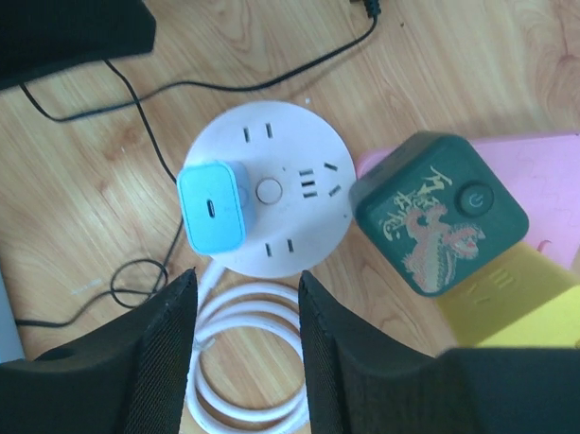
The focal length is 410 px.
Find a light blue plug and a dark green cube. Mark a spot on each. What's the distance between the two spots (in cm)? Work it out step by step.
Light blue plug: pixel (213, 183), depth: about 18.7 cm
Dark green cube: pixel (439, 215), depth: about 17.1 cm
Difference across the image: about 9.8 cm
Depth difference = 18.7 - 17.1 = 1.6 cm
Straight-line distance = sqrt(difference across the image^2 + depth difference^2) = sqrt(9.8^2 + 1.6^2) = 9.9 cm
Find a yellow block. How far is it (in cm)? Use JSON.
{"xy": [522, 304], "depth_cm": 18.1}
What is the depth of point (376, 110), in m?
0.256
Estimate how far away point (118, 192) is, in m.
0.258
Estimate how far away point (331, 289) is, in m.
0.267
